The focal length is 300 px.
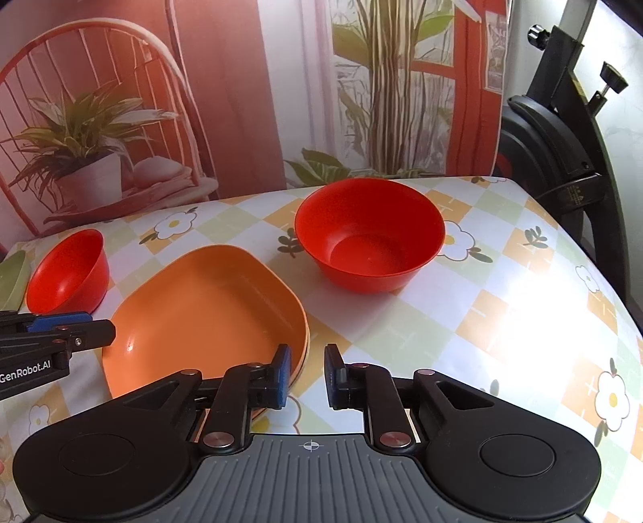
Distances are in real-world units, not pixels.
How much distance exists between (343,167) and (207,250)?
0.336 m

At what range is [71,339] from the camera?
0.465 feet

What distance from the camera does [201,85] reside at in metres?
0.334

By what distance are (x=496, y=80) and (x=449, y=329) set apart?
44.7 cm

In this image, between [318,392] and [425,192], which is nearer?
[318,392]

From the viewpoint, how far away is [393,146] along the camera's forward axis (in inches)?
17.63

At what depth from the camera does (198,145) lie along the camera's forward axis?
0.413 meters

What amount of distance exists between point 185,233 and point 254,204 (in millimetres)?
89

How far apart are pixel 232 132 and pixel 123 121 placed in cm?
17.5

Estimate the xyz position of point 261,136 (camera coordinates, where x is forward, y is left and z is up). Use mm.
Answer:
(417, 70, 219)

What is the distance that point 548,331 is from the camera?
0.194 metres

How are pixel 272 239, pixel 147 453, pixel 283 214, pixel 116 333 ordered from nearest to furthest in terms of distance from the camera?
1. pixel 147 453
2. pixel 116 333
3. pixel 272 239
4. pixel 283 214

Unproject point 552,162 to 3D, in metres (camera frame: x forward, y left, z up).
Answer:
(0.388, -0.460, 0.220)

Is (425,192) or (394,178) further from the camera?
(394,178)

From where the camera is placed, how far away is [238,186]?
0.478m

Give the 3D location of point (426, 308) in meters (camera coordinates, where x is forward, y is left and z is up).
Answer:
(0.228, -0.096, -0.022)

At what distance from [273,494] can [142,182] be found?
1.689 feet

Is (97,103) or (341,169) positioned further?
(341,169)

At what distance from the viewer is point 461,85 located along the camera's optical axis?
1.173 ft

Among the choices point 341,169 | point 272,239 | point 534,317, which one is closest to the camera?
point 534,317

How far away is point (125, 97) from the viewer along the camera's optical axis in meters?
0.311

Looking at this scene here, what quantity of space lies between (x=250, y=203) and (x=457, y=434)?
336mm

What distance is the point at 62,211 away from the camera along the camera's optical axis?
1.386 feet
